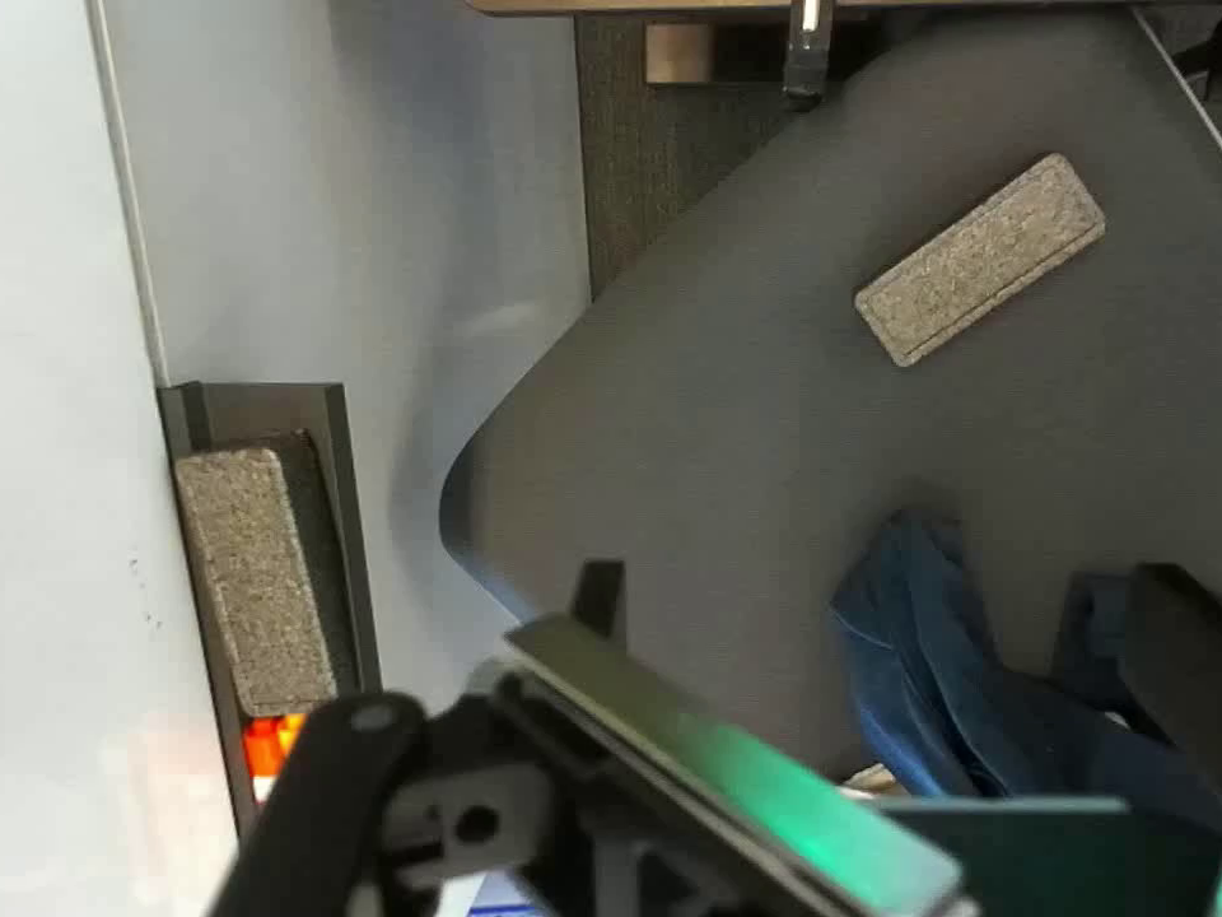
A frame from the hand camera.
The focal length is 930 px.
- If the arm swaps the places of the grey felt eraser @ column 980, row 260 and the similar eraser @ column 253, row 580, which way does the similar eraser @ column 253, row 580 travel in the image, left or right?
- Right
- If you covered the right half of this photo with your hand, would most of the similar eraser @ column 253, row 580 still be visible?
- Yes
- If the image is split into two equal columns numbered 0 and 1 from the right, which holds the grey felt eraser @ column 980, row 260, column 1 or column 0?
- Column 0
